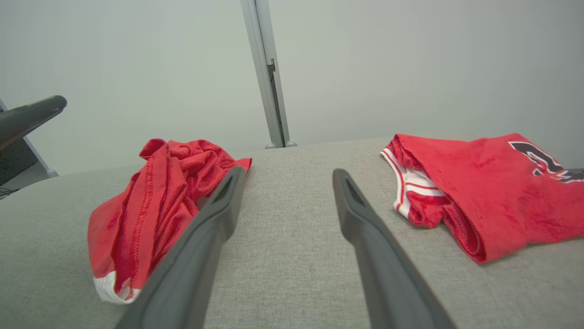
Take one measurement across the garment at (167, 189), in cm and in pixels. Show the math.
True span: about 17.3 cm
Opposite edges: (94, 274), (209, 142)
Span in the image = sqrt((209 - 94)^2 + (274 - 142)^2) = 175 px
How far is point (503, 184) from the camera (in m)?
0.223
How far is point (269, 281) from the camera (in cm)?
19.3
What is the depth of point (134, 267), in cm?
16.3
